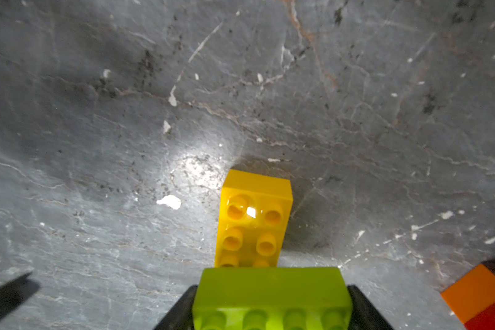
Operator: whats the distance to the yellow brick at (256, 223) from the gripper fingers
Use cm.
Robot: 3.2
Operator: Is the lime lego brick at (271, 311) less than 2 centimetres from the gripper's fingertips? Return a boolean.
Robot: true
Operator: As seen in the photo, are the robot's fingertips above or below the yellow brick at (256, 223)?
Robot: below
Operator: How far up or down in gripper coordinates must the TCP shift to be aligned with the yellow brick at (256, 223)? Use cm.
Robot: up by 2.6
